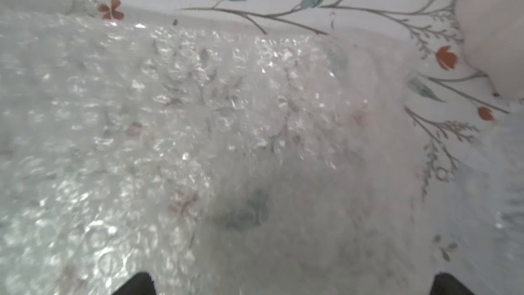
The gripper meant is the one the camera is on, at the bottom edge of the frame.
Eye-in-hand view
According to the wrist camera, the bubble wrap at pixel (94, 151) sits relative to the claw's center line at 0.8 inches up.
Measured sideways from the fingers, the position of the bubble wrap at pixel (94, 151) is 3.6 inches to the left.
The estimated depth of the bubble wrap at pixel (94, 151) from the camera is 5.1 inches.
